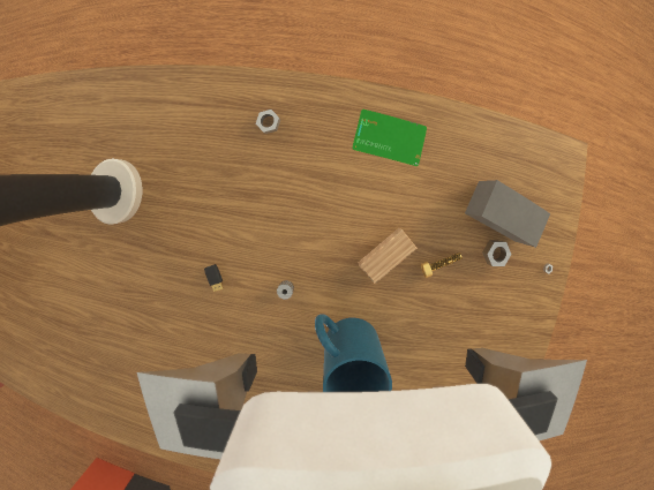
Range to the plug at (213, 277)?
42.2 centimetres
i need the depth for the card at (389, 137)
40.3 centimetres
I want to know how far the nut at (263, 117) is from the camera.
39.4 centimetres
Roughly how far is the gear at (285, 292) from the bolt at (438, 264) in the actual scene?
19.5 centimetres
does the bolt at (438, 264) exceed 30 centimetres in distance from the camera
Return a boolean.
true
